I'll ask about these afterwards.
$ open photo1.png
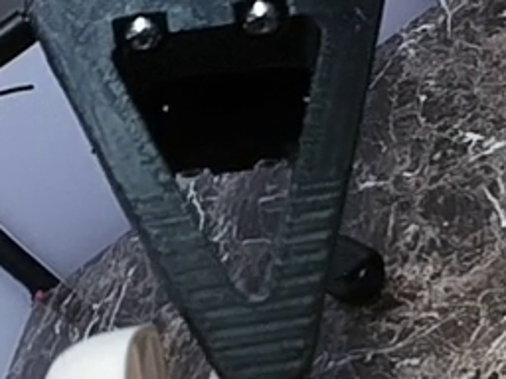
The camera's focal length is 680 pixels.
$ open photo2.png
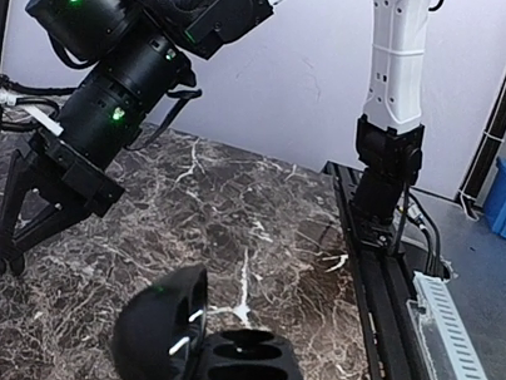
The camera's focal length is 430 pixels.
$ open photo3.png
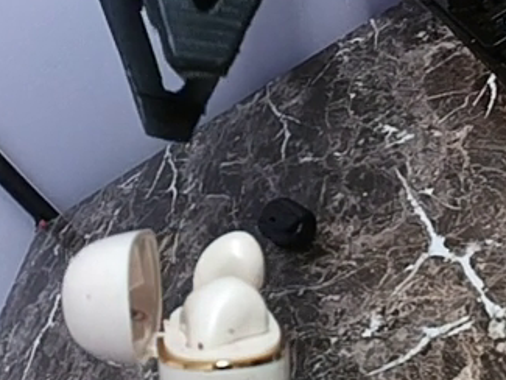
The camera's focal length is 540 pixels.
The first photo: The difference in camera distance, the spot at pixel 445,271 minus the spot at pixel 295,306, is 27.4 centimetres.
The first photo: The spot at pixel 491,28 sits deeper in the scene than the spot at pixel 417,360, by 19.6 centimetres.
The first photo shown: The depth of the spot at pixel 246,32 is 12.0 centimetres.
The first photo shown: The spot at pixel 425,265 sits 40.1 centimetres from the camera.
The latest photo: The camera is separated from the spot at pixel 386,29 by 62.5 centimetres.
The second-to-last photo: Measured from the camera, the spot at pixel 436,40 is 69.7 centimetres away.
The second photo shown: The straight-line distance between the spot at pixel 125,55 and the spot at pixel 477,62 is 66.9 centimetres.
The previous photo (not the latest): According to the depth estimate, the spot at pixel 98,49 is 27.1 centimetres from the camera.
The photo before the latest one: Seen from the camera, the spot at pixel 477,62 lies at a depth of 70.1 centimetres.
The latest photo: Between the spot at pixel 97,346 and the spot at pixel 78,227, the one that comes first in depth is the spot at pixel 97,346.
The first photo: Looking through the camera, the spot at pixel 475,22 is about 57.2 centimetres away.
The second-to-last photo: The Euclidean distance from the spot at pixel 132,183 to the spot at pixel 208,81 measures 33.1 centimetres.
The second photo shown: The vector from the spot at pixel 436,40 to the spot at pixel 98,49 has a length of 63.4 centimetres.
